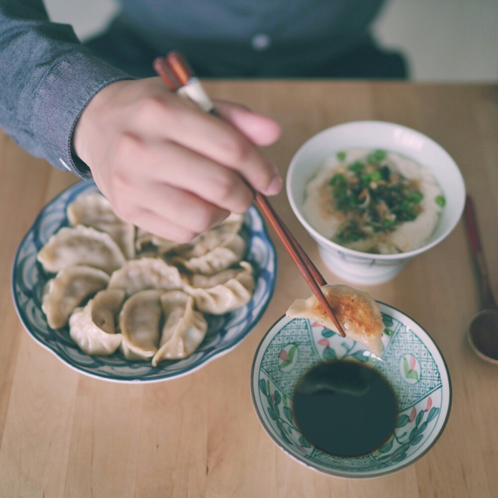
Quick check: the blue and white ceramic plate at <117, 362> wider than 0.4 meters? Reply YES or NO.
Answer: NO
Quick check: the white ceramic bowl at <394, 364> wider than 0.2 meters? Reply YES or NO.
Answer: NO
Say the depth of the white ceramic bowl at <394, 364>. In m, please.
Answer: 0.471 meters
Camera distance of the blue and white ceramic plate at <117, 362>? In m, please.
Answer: 0.488 meters
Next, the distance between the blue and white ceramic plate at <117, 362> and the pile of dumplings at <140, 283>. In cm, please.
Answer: 7.3 centimeters
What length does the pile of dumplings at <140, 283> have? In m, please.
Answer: 0.162 meters
